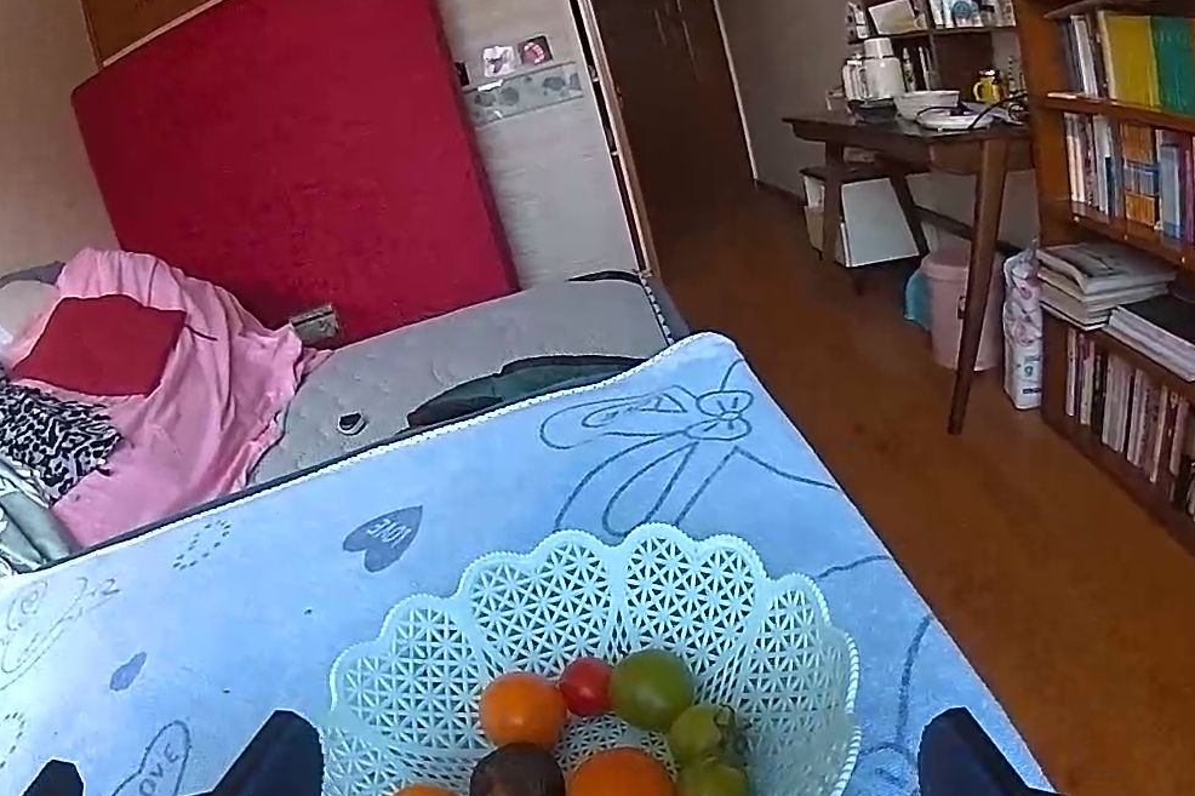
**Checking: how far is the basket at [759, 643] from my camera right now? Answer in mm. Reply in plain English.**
In camera coordinates, the basket at [759, 643] has a depth of 299 mm.

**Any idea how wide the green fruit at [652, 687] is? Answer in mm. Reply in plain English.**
A grasp on the green fruit at [652, 687] requires a jaw opening of about 34 mm.

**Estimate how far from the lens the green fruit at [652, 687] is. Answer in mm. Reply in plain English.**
The camera is separated from the green fruit at [652, 687] by 293 mm.

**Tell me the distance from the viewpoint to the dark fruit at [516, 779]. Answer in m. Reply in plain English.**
The depth of the dark fruit at [516, 779] is 0.263 m.

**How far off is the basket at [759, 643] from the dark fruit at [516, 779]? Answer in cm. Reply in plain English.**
Measured in 3D, the distance from the dark fruit at [516, 779] to the basket at [759, 643] is 11.2 cm.

